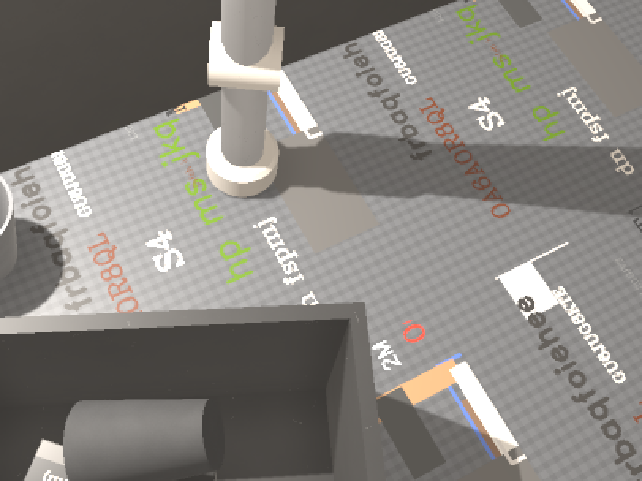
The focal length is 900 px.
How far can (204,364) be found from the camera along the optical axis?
0.692 m

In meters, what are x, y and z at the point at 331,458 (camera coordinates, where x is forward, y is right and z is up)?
(0.753, 0.008, -0.181)

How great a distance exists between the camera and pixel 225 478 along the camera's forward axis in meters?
0.737

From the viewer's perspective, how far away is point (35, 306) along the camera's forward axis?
2.587ft

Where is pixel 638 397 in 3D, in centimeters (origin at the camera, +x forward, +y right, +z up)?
(80.7, 28.2, -14.0)

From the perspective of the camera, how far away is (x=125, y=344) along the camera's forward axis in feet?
2.089

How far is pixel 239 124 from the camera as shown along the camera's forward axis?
76.8 cm

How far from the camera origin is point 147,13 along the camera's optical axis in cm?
100.7

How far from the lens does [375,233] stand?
85.4 centimetres

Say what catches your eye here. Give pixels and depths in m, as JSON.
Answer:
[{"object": "cup", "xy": [139, 443], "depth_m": 0.584}]

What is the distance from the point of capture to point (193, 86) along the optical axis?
1.172 meters
